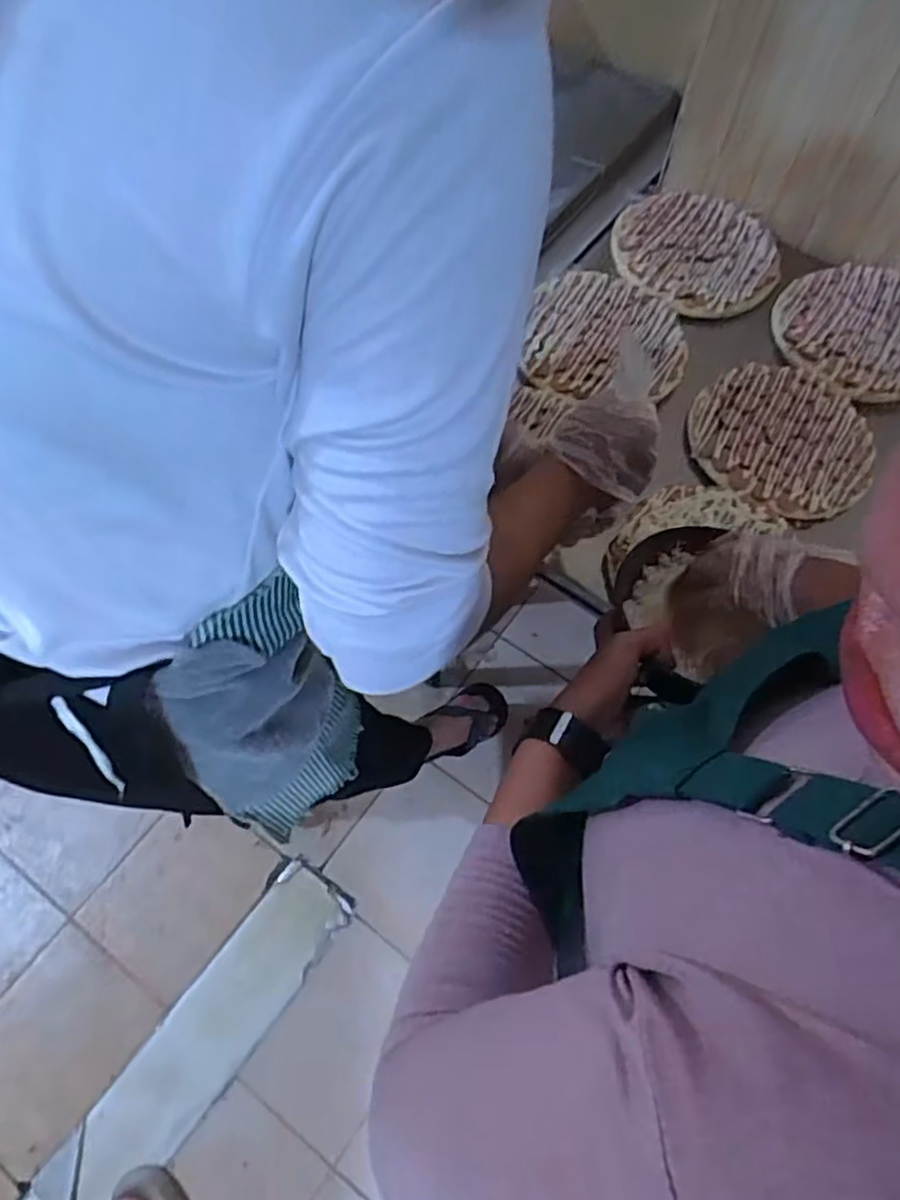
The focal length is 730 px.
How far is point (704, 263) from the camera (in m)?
0.899
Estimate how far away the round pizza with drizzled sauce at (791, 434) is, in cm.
80.1
